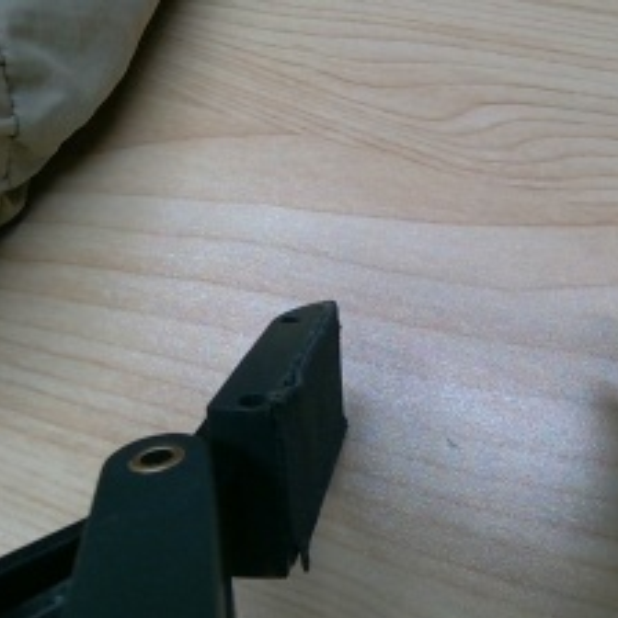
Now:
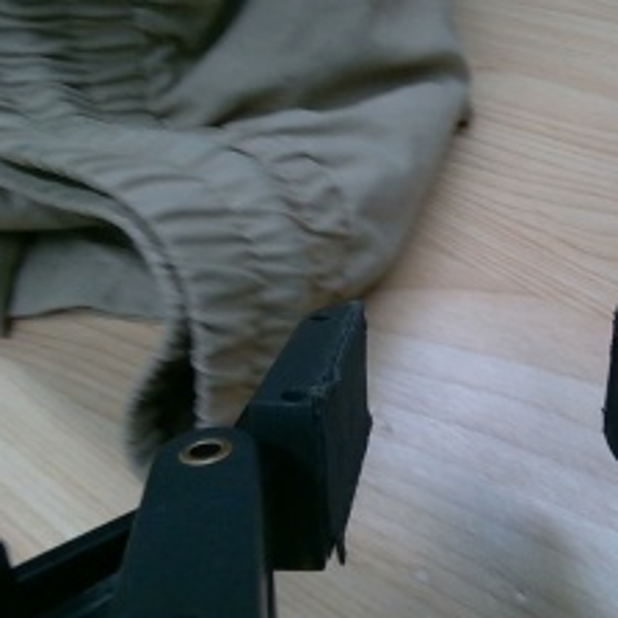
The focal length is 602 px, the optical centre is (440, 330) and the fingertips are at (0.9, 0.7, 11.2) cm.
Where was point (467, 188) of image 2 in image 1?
[214, 30]
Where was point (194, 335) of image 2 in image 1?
out of view
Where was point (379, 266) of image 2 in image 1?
[72, 105]
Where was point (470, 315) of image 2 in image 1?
[216, 164]
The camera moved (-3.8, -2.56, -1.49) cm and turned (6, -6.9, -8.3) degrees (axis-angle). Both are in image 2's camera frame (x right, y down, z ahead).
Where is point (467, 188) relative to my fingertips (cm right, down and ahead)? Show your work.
Same point in image 1: (214, 30)
Lens distortion: small
Without the rotation = (214, 30) rotated by (-6, 6.9, 8.3) degrees = (339, 91)
Shift in x = 339 - 467 = -128 px
Pixels from centre = 339 - 440 = -101 px
Depth = (focal length × move right - pixels from centre × move ahead) / shift = (602 × (-3.8) - (-101) × (-1.49)) / (-128) = (-2287.6 - 150.49) / (-128) = -2438.09 / (-128) = 19.0 cm
Right of the camera = (x - centre x) × depth / focal length = (467 - 440) × 19.0 / 602 = 0.9 cm
Down from the camera = (y - centre y) × depth / focal length = (188 - 330) × 19.0 / 602 = -4.5 cm
From the fingertips = (right, down, depth) - fingertips = (0.9, -4.5, 19.0) - (0.9, 0.7, 11.2) = (0.0, -5.2, 7.8) cm
Would closing now pinch that exact spot? no
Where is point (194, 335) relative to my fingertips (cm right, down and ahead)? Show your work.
Same point in image 1: out of view, so can't triangulate
Estimated depth ≈ 10.1 cm
Right of the camera = (x - centre x) × depth / focal length = (194 - 440) × 10.1 / 602 = -4.1 cm
Down from the camera = (y - centre y) × depth / focal length = (335 - 330) × 10.1 / 602 = 0.1 cm
From the fingertips = (right, down, depth) - fingertips = (-4.1, 0.1, 10.1) - (0.9, 0.7, 11.2) = (-5.0, -0.6, -1.1) cm
Would closing now pinch that exact spot? no
